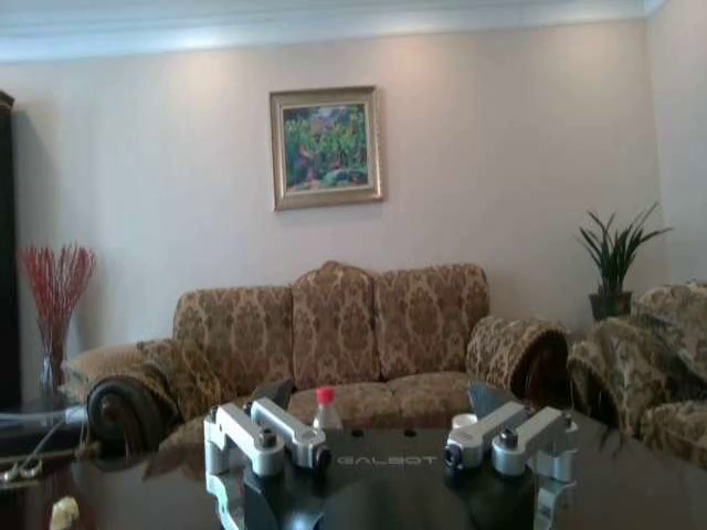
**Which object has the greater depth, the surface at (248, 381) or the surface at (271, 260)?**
surface at (271, 260)

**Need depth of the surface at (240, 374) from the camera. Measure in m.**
2.16

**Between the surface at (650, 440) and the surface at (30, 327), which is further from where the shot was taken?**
surface at (30, 327)

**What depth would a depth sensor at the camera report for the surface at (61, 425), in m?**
1.68

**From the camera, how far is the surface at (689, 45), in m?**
2.54

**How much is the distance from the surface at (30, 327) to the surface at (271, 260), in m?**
1.69

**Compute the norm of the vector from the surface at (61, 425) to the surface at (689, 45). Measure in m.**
4.23

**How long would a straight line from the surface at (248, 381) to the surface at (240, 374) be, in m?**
0.06

